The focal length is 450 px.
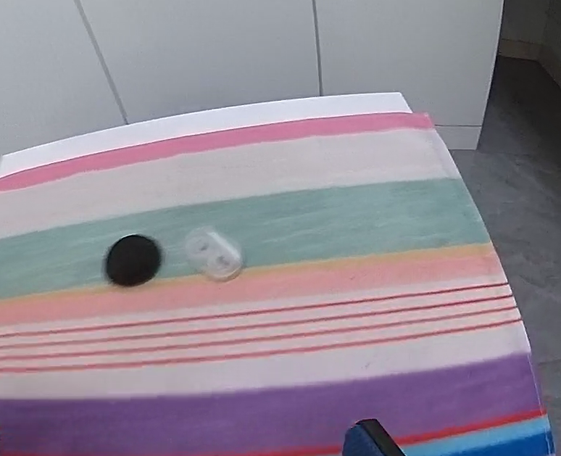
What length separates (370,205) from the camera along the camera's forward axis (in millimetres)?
425

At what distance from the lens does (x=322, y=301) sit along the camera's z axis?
360 millimetres

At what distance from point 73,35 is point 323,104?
62.0cm

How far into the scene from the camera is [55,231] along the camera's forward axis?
1.402ft

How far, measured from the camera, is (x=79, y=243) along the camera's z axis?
1.362ft

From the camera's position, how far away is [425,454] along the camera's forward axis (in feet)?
0.91

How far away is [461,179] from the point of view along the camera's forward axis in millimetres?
445

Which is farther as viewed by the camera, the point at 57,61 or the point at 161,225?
the point at 57,61

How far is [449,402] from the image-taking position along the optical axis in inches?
11.80

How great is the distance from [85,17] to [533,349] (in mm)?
1125

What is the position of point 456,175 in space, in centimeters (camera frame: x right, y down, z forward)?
(19.0, -6.0, 44.9)

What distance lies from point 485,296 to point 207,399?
248 mm

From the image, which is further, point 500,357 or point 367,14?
point 367,14

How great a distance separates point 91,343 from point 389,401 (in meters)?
0.25

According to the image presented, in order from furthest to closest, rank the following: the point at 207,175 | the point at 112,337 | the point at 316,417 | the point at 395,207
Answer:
the point at 207,175
the point at 395,207
the point at 112,337
the point at 316,417

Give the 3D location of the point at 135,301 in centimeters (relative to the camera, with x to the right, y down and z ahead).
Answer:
(-12.4, 6.2, 36.7)

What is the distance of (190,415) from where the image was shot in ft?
0.99

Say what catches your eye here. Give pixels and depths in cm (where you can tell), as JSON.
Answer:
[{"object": "small clear plastic case", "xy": [214, 256]}, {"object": "striped cloth", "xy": [311, 397], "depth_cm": 30.8}]
